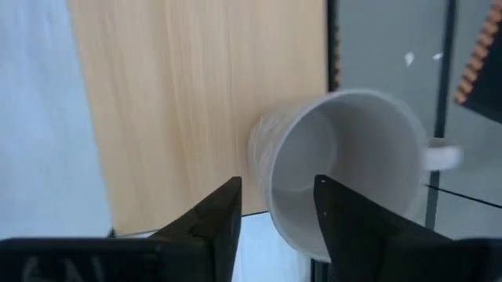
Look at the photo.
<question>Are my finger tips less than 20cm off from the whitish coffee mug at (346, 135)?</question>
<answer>yes</answer>
